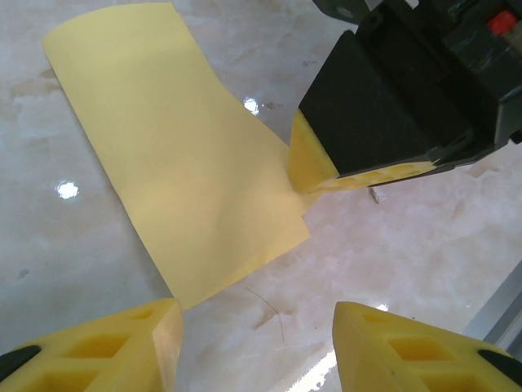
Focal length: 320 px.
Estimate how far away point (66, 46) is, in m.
0.204
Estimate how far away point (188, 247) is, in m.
0.183
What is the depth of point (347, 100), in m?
0.120
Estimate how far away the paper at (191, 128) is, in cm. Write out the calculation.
Physical size: about 9.7 cm
Endpoints: (109, 176), (237, 102)
Size in pixels = sqrt((237 - 109)^2 + (176 - 102)^2) = 148 px
Depth = focal length * physical size / size in pixels = 320 * 9.7 / 148 = 21.0 cm
